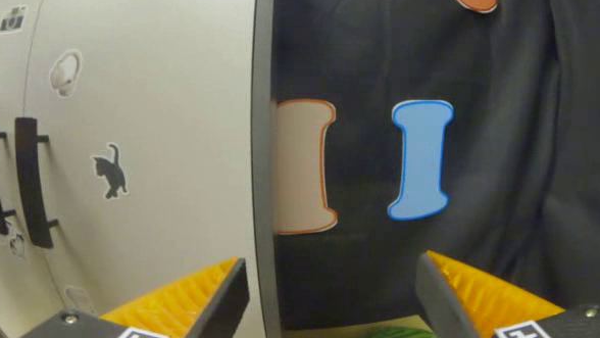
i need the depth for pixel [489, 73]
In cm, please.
68.0cm.

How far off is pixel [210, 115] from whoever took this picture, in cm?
28.2cm.

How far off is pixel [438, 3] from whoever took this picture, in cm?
63.1cm.

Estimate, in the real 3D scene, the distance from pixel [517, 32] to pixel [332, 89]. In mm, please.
543mm.

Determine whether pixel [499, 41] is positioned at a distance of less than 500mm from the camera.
No.

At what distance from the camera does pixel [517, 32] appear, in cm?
65.0cm.

